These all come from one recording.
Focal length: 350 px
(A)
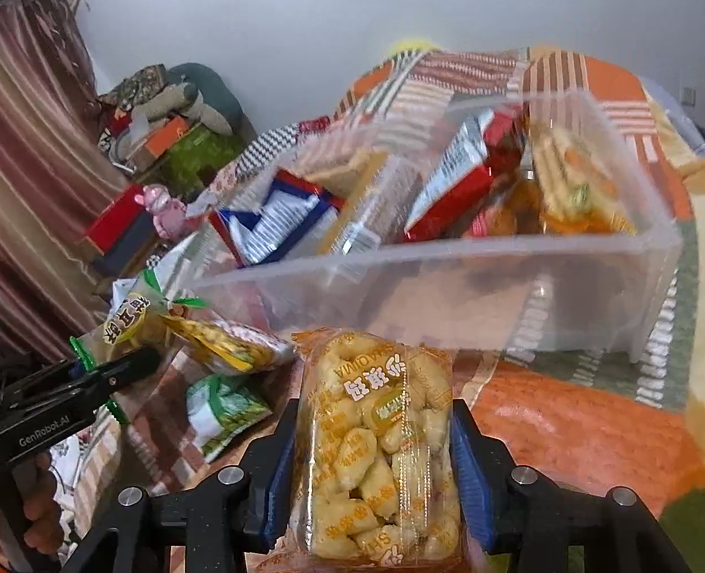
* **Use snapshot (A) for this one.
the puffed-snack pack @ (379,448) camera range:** 3.6 in
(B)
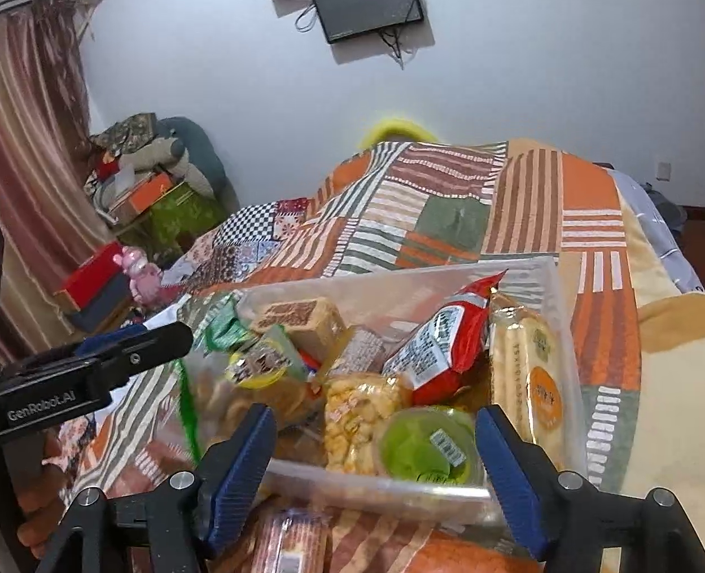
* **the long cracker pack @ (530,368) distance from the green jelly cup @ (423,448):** 2.5 in
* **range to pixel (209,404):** 6.5 in
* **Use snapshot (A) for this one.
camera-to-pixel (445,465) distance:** 3.6 in
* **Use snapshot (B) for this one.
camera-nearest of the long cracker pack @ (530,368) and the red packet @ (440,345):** the long cracker pack
